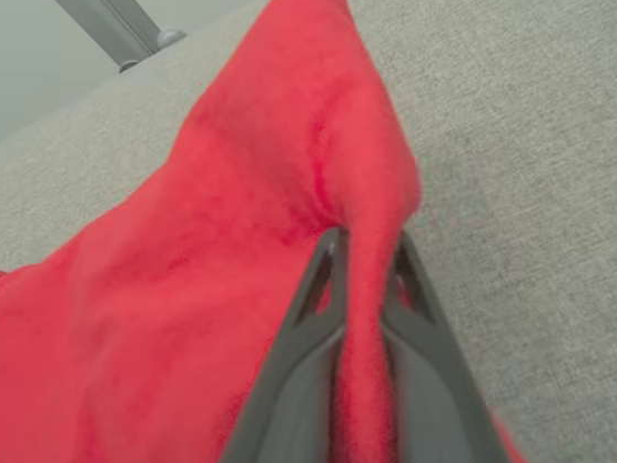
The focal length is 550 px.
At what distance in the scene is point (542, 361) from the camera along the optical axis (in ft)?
0.501

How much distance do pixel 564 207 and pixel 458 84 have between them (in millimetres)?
74

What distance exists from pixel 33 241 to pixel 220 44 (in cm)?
15.6

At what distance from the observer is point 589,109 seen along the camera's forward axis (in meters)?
0.188

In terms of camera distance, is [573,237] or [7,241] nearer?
[573,237]

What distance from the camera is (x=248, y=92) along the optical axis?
13.1cm

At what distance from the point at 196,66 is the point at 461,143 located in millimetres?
191

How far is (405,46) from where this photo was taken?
0.249 metres

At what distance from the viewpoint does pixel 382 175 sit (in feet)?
0.304

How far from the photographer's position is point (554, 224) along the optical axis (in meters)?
0.172

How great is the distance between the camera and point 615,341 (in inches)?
5.80

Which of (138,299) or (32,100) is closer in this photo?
(138,299)

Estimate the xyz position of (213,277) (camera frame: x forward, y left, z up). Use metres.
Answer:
(0.139, 0.023, -0.011)

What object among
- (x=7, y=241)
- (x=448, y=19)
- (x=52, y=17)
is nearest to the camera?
(x=448, y=19)

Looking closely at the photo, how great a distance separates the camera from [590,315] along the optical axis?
6.03 inches

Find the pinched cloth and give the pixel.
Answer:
(361, 323)

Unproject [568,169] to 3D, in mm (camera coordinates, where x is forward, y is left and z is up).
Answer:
(179, -88, 21)

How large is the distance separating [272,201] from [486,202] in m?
0.090
